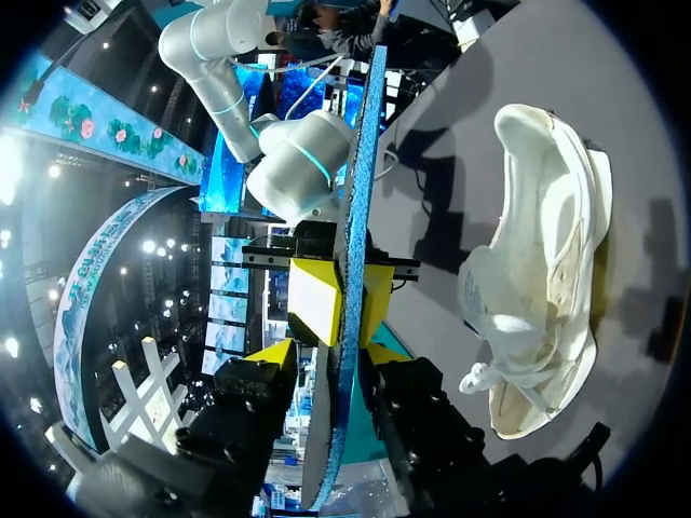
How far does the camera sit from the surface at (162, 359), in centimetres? 431.7 centimetres
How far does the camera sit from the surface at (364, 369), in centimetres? 8.6 centimetres
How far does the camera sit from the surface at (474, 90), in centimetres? 24.7 centimetres
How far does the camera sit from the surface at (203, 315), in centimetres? 593.5 centimetres
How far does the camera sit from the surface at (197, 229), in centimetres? 572.6 centimetres
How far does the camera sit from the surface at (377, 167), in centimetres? 76.0 centimetres
